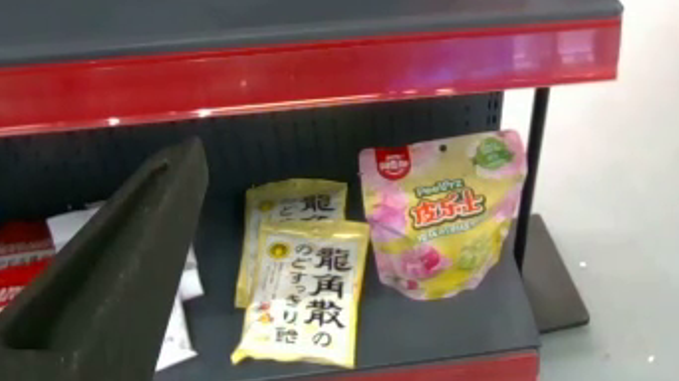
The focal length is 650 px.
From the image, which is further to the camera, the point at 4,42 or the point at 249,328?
the point at 249,328

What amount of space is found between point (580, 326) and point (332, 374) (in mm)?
796

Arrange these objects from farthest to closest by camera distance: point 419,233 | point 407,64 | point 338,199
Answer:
point 338,199 → point 419,233 → point 407,64

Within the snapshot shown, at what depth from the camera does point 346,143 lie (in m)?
0.880

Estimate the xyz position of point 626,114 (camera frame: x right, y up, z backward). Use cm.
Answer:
(82.0, 21.8, -178.9)

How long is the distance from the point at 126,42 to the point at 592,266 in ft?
4.206

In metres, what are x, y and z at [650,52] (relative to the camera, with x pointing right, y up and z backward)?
(0.978, 0.435, -1.960)

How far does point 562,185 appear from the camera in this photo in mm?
1624

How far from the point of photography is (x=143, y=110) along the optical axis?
0.418 m

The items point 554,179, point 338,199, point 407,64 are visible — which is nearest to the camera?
point 407,64

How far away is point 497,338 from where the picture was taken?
29.23 inches

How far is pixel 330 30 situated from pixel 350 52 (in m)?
0.018

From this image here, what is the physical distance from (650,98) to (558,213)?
56.0cm

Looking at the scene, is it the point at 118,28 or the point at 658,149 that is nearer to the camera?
the point at 118,28

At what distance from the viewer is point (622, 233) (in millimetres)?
1501

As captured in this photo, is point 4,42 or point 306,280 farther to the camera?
point 306,280

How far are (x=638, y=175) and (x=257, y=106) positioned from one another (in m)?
1.463

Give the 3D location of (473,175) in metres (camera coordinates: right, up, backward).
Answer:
(0.140, 0.015, -0.669)

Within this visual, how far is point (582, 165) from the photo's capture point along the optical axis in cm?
166.9

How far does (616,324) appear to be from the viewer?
133.4cm

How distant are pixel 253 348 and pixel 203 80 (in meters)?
0.401

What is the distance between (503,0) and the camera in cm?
41.9

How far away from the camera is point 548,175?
1.645m
